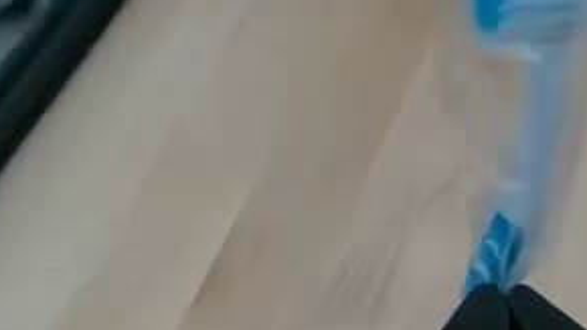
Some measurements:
Seen from the camera, of point column 252, row 314 and point column 387, row 13 the further one is point column 387, row 13.
Point column 363, row 280 is at a depth of 288 millimetres.
Going straight from point column 249, row 142 to point column 29, row 278 covers 112 millimetres.
Point column 249, row 142 appears at a camera distance of 328 millimetres.
The depth at point column 413, row 179 is 305 millimetres.
In camera coordinates, point column 29, row 278 has a depth of 315 millimetres.
